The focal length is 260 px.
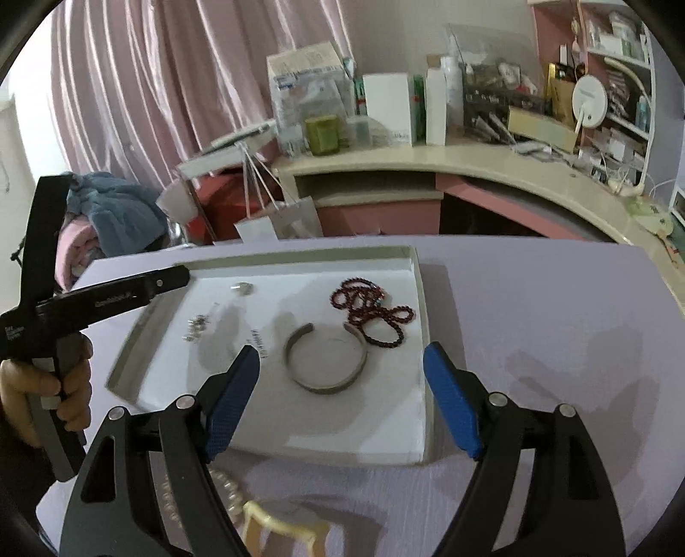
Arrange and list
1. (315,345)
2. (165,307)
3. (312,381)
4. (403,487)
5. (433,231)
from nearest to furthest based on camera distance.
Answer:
1. (403,487)
2. (312,381)
3. (315,345)
4. (165,307)
5. (433,231)

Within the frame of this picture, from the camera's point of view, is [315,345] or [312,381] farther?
[315,345]

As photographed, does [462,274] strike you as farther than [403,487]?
Yes

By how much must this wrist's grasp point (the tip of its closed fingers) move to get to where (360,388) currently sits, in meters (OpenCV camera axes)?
(0.013, 0.045, 0.054)

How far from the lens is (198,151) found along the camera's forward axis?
2.787 ft

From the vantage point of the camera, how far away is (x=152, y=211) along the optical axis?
3.061ft

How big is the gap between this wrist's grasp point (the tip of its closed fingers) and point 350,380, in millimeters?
67

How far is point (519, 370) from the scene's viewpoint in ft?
0.542

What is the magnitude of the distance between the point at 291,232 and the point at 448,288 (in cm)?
45.3

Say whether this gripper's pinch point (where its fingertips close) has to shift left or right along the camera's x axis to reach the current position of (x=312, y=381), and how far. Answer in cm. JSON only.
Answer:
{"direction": "left", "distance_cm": 2.4}

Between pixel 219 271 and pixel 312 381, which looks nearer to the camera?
pixel 312 381

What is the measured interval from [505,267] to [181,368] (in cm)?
34.8

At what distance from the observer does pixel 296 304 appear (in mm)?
253

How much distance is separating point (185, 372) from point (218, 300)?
9.2 cm

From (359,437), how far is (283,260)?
19.2 cm

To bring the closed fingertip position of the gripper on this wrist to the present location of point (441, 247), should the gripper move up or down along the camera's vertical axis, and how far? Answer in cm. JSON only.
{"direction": "up", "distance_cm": 7.2}

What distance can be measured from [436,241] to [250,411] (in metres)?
0.257

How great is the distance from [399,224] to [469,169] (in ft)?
0.785

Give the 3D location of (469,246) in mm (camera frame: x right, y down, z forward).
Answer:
(145, -37, 275)

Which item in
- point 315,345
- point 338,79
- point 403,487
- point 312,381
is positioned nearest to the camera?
point 403,487

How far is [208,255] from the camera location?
1.150ft

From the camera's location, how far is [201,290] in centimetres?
29.3

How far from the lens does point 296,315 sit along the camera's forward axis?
0.243m

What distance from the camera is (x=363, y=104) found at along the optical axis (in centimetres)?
55.4

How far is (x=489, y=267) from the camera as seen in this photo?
24.7 cm

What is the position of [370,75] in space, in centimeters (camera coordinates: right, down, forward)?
(6.8, -47.3, 48.1)

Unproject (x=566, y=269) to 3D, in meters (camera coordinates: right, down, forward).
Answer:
(0.258, -0.010, 0.223)
